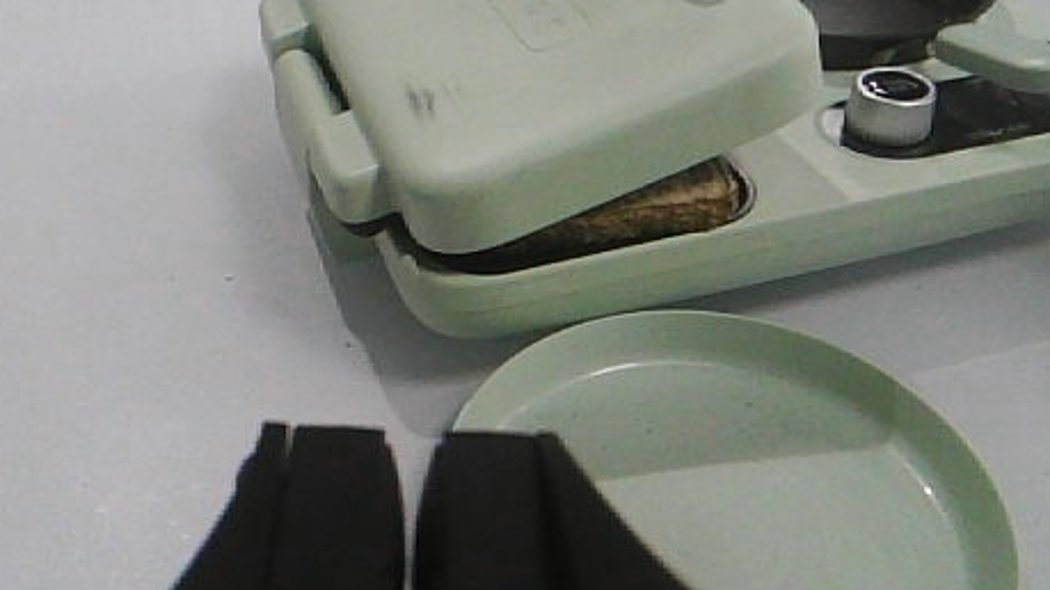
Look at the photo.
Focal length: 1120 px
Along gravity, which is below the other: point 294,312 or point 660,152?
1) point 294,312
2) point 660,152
1
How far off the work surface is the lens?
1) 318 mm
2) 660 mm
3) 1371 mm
1
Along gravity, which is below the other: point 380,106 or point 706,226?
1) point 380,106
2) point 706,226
2
